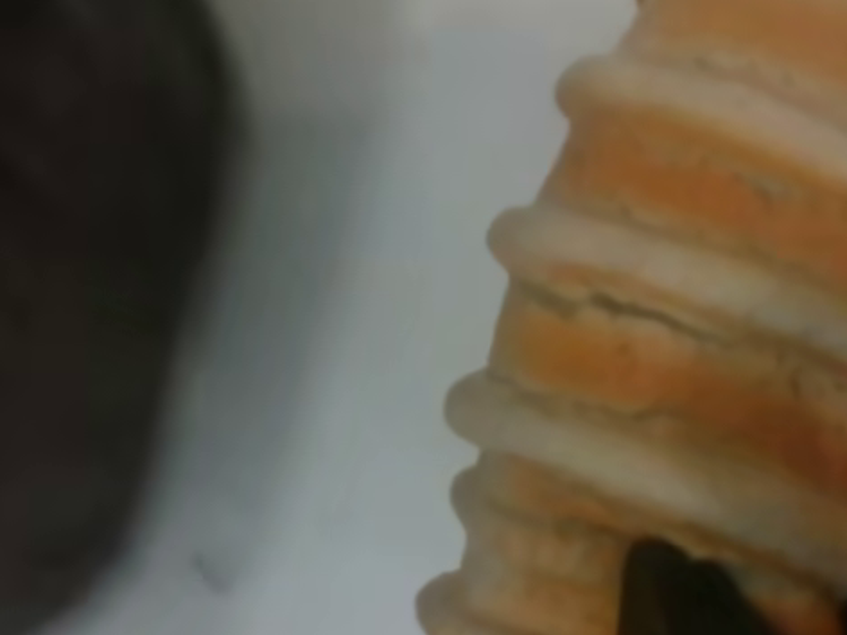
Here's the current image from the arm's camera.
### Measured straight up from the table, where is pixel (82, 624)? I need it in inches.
About 0.0 in.

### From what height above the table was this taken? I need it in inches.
About 9.6 in.

